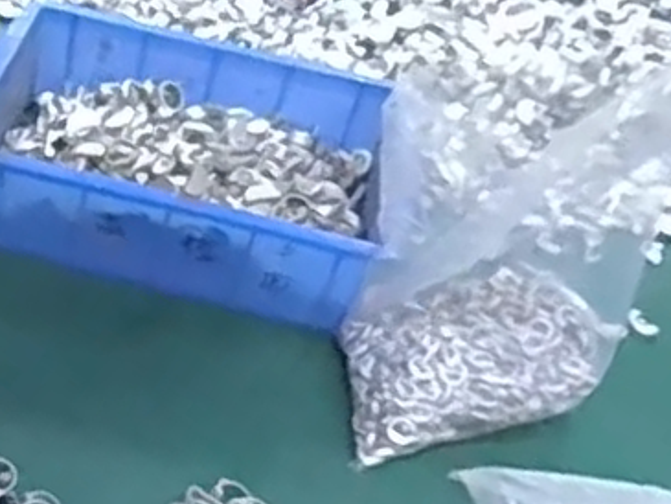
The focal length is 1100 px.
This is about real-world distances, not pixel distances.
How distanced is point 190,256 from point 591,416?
0.28 metres

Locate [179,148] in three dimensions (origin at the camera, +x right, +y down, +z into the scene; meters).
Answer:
(-0.107, -0.071, 0.751)

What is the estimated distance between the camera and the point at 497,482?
22.60 inches

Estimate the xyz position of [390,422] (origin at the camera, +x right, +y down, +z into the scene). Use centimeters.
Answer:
(3.0, 10.1, 67.0)

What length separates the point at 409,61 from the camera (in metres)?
0.93

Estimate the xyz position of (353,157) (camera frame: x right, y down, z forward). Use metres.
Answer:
(0.010, -0.070, 0.856)

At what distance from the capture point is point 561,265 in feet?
2.77

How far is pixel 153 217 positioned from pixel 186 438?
14.4 centimetres

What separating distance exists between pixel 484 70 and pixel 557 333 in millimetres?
287

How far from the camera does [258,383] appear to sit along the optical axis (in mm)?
718

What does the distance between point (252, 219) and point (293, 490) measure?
0.568ft

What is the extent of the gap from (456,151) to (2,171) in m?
0.37

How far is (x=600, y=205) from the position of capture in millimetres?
923

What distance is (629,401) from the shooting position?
79.0 cm

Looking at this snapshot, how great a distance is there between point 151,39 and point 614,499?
472 mm

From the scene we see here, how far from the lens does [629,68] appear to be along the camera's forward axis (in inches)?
38.48

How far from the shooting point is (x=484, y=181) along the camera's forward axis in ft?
2.95

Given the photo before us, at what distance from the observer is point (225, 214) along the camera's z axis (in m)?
0.71
